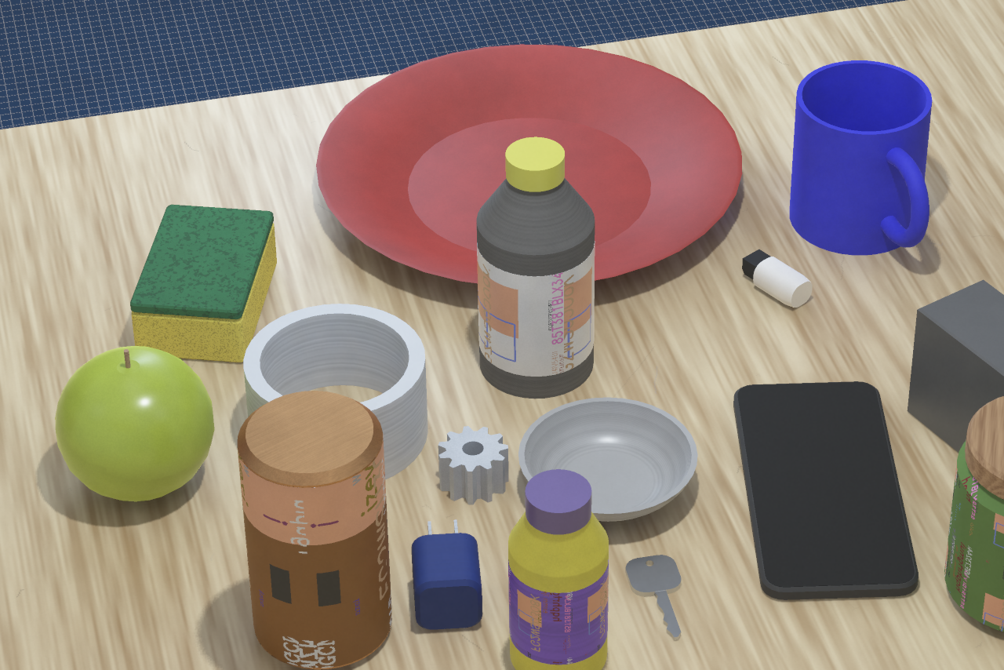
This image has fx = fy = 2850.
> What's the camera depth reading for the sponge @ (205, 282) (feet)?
5.0 ft
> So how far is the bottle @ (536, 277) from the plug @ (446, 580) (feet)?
0.6 ft
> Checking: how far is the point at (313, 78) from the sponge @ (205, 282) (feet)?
4.9 ft
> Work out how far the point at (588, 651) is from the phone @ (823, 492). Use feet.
0.6 ft
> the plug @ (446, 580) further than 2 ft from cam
Yes
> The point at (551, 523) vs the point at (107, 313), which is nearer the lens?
The point at (551, 523)
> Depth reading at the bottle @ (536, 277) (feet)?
4.8 ft
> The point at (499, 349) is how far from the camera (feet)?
4.9 ft
